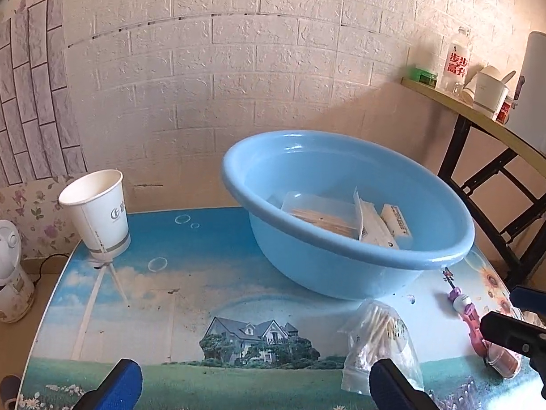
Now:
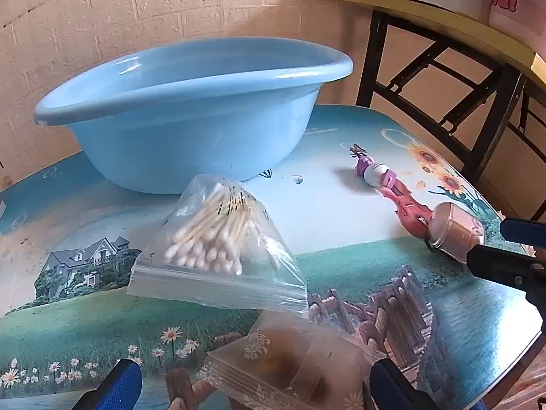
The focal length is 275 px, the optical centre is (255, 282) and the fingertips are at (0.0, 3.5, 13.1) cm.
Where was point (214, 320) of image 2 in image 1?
[367, 403]
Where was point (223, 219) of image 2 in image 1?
[391, 342]
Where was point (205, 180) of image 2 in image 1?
[373, 304]
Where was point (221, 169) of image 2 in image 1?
[377, 292]
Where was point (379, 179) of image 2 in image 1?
[464, 308]
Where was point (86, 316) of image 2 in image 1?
[268, 387]
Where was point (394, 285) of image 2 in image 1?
[463, 389]
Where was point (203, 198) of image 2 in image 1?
[376, 322]
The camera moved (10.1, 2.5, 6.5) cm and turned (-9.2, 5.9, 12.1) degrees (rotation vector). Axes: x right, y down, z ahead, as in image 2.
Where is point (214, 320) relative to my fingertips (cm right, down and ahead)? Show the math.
In image 1: (367, 403)
Lens distortion: too large to triangulate
Depth by eye ~ 13.8 cm
Right of the camera = (x - centre x) * depth / focal length = (214 - 255) * 13.8 / 275 = -2.1 cm
Down from the camera = (y - centre y) * depth / focal length = (320 - 282) * 13.8 / 275 = 1.9 cm
From the fingertips = (right, down, depth) - fingertips = (-2.1, 1.9, 13.8) - (0.0, 3.5, 13.1) = (-2.1, -1.6, 0.7) cm
Between the fingers? maybe
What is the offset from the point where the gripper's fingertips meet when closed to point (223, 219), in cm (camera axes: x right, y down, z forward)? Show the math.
In image 1: (391, 342)
Lens distortion: too large to triangulate
Depth by eye ~ 13.0 cm
Right of the camera = (x - centre x) * depth / focal length = (223 - 255) * 13.0 / 275 = -1.5 cm
Down from the camera = (y - centre y) * depth / focal length = (219 - 282) * 13.0 / 275 = -3.0 cm
From the fingertips = (right, down, depth) - fingertips = (-1.5, -3.0, 13.0) - (0.0, 3.5, 13.1) = (-1.5, -6.5, -0.1) cm
Between the fingers? no
